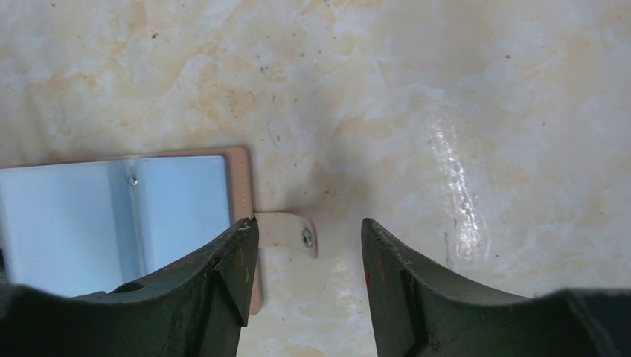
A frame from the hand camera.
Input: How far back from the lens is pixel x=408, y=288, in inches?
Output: Approximately 3.0 in
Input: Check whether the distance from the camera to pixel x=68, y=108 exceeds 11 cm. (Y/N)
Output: Y
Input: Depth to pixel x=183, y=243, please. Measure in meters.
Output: Approximately 0.199 m
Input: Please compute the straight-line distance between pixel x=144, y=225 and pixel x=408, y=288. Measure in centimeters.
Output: Approximately 18.2 cm
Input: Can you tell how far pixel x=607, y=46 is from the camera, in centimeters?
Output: Approximately 16.0 cm
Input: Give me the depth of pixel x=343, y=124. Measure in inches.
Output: Approximately 7.3 in
